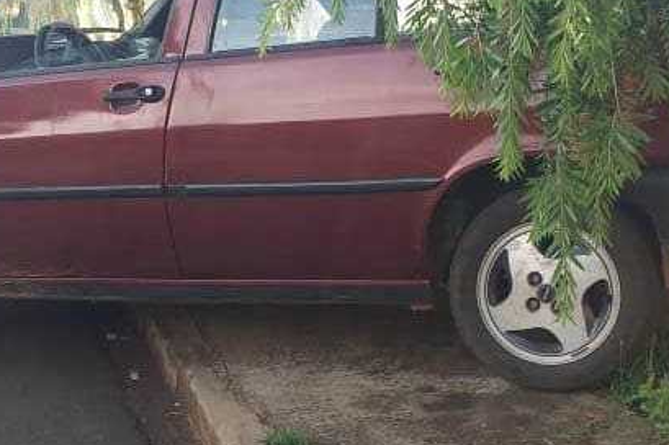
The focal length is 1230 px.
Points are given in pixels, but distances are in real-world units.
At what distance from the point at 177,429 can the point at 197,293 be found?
53cm

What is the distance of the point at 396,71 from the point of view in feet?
14.3

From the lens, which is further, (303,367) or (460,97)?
(303,367)

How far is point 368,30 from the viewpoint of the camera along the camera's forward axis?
14.5 feet

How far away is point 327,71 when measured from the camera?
4402 mm

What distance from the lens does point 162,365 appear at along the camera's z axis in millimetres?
5202

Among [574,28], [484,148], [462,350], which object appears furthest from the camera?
[462,350]

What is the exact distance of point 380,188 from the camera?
4.41 m

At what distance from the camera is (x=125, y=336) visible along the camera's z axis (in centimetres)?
578

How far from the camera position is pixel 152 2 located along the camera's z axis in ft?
17.2

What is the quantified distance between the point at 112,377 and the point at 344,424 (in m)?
1.37

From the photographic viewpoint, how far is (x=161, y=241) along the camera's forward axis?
15.3ft

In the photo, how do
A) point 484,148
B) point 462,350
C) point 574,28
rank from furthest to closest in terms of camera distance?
point 462,350
point 484,148
point 574,28

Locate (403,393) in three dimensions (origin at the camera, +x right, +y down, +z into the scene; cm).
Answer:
(25, 62, 454)

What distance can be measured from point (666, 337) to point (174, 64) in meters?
2.12

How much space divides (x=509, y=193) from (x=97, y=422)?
174 cm

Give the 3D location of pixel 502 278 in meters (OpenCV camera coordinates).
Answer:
(0.61, 0.20, 4.51)

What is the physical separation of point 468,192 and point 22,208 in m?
1.73

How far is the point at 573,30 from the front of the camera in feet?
9.05

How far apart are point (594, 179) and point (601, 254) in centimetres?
116

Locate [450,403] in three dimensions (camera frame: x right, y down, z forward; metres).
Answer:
(0.41, 0.64, 4.41)
